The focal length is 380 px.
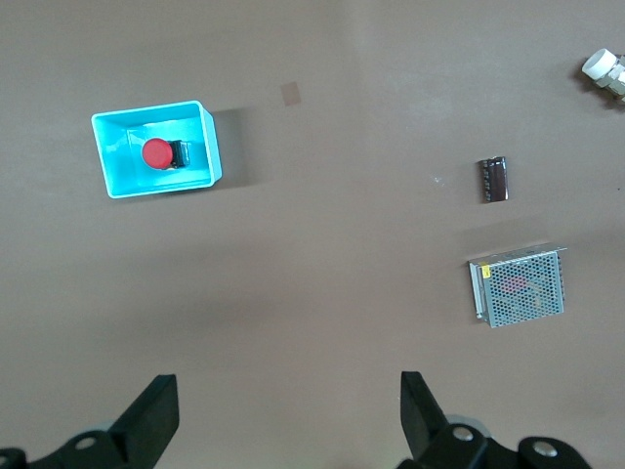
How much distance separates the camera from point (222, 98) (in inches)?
21.34

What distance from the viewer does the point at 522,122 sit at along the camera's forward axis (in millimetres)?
539

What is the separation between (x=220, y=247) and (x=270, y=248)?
78mm

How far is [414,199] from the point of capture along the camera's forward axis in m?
0.56

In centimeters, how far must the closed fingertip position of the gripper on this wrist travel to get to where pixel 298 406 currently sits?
51.4

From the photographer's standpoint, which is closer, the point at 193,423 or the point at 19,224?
the point at 19,224

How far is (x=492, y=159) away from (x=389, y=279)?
0.755 feet

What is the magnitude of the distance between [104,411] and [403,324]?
1.718 feet

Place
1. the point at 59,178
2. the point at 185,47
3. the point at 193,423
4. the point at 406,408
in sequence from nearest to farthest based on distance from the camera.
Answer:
the point at 406,408 → the point at 185,47 → the point at 59,178 → the point at 193,423

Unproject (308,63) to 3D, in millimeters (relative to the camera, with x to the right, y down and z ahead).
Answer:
(-10, -247, 530)

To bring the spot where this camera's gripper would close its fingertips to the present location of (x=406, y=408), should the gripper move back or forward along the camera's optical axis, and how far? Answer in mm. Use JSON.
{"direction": "back", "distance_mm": 24}

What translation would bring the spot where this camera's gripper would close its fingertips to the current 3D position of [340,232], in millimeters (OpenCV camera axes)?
(48, -72, 410)

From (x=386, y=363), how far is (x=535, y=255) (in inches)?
11.01

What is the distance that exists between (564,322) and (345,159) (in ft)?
1.42

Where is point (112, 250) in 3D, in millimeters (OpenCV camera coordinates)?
(-316, 18, 586)

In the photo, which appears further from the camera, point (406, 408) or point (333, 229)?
point (333, 229)

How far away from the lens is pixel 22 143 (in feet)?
1.83

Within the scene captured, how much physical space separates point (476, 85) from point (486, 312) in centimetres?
33.0

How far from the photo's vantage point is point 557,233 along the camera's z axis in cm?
56.8

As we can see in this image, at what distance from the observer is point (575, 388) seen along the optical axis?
61.4 centimetres

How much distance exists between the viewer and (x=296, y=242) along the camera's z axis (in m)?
0.58

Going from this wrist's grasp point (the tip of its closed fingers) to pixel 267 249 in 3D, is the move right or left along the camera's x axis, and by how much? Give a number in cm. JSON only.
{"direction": "left", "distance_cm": 6.4}

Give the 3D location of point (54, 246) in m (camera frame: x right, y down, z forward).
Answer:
(-0.408, 0.012, 0.586)

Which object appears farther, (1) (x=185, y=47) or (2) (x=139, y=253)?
(2) (x=139, y=253)

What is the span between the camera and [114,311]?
604 mm

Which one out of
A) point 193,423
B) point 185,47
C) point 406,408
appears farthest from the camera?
point 193,423

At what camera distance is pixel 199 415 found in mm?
636
